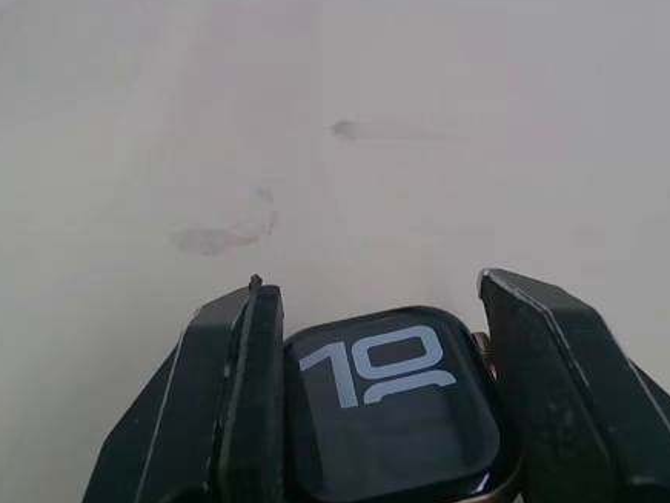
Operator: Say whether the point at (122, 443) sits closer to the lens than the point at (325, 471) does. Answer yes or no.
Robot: yes
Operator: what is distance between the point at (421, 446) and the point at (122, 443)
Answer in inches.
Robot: ~1.6 in
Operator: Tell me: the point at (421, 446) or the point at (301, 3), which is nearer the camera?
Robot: the point at (421, 446)
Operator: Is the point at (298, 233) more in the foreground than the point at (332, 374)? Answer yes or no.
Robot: no
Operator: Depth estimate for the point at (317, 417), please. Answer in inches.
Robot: ~3.6 in
